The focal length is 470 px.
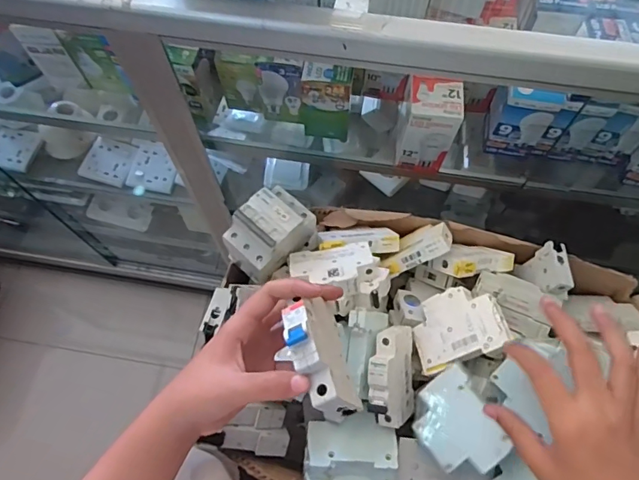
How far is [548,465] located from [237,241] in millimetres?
312

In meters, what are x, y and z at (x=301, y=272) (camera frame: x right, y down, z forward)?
(-0.017, 0.031, 0.449)

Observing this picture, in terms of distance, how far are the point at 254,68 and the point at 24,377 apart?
164.9 cm

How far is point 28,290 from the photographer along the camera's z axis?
62.10 inches

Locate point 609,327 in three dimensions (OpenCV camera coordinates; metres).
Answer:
(0.195, 0.058, 0.315)

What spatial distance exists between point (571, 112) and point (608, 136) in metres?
0.071

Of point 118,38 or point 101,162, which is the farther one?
point 101,162

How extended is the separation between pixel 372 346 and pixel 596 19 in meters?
0.434

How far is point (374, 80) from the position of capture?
66.3cm

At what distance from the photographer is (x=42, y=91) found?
0.942 m

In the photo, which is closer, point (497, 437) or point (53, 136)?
point (497, 437)

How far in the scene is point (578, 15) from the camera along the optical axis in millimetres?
510

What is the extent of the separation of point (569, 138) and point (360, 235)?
0.318 m

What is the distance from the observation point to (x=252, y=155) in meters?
0.863

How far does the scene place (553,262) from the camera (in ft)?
1.580

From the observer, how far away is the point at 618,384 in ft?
0.989

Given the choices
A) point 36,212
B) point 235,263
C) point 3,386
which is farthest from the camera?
point 3,386

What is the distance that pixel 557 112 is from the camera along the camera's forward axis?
21.72 inches

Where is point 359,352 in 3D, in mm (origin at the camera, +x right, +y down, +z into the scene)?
(35, 99, 419)

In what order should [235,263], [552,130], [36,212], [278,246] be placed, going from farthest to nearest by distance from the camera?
[36,212]
[552,130]
[235,263]
[278,246]

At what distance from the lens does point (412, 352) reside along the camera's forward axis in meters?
0.456

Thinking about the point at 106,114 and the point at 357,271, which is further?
the point at 106,114

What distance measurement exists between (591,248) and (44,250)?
1555mm
